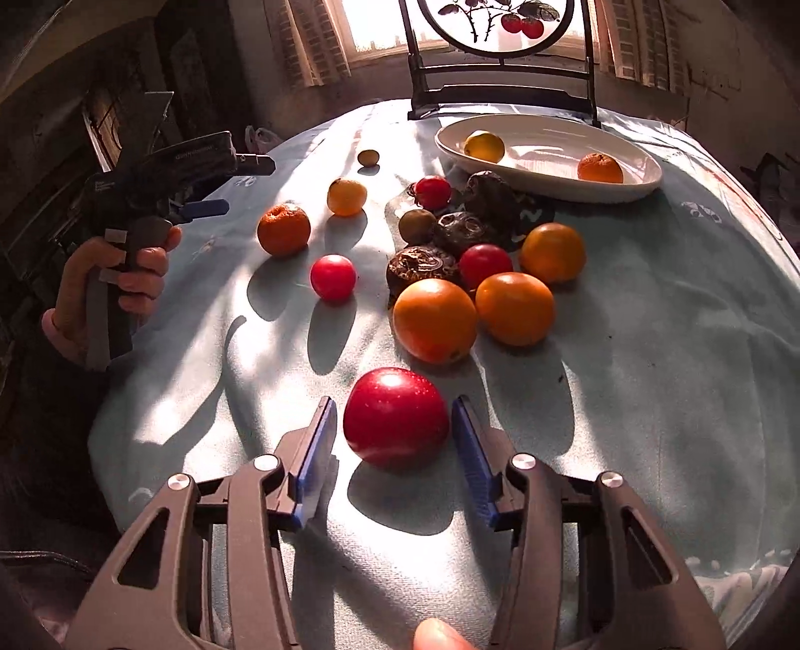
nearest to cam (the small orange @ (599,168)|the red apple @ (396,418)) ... red apple
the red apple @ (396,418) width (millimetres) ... 38
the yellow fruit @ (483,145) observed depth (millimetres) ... 251
